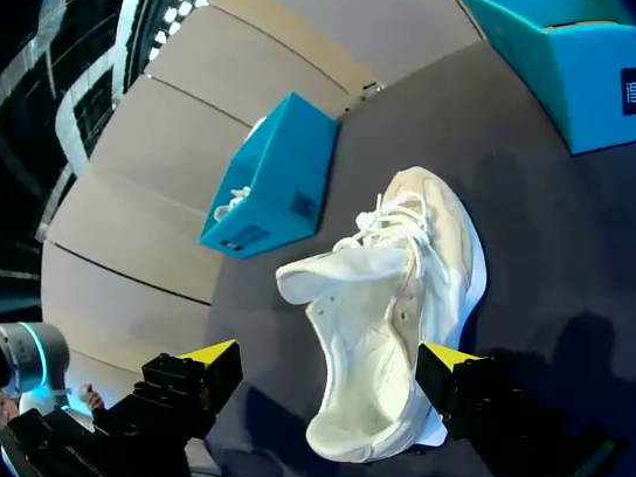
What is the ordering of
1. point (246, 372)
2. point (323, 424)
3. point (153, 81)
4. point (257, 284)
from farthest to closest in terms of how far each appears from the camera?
1. point (153, 81)
2. point (257, 284)
3. point (246, 372)
4. point (323, 424)

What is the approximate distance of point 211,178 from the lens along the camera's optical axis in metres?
1.738

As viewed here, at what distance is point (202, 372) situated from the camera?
0.070 m

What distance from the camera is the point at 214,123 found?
168.2 cm

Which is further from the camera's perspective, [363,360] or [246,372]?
[246,372]

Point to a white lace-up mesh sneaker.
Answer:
(400, 301)

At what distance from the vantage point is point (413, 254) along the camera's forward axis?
0.519 ft

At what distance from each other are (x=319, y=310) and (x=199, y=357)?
114 mm

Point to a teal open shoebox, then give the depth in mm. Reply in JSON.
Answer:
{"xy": [272, 179], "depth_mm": 401}

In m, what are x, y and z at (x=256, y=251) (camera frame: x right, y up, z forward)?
(-0.152, -0.032, 0.597)

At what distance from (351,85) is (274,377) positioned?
96.88 inches

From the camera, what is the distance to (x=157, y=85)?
4.446 ft

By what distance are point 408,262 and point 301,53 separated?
2350 mm

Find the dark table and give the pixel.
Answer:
[595, 261]

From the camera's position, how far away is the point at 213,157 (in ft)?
5.670

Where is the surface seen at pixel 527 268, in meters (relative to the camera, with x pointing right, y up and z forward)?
(0.185, -0.023, 0.158)

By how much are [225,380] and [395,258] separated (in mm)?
120

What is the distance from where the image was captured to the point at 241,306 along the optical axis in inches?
23.24

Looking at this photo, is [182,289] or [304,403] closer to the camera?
[304,403]

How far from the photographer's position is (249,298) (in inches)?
22.38
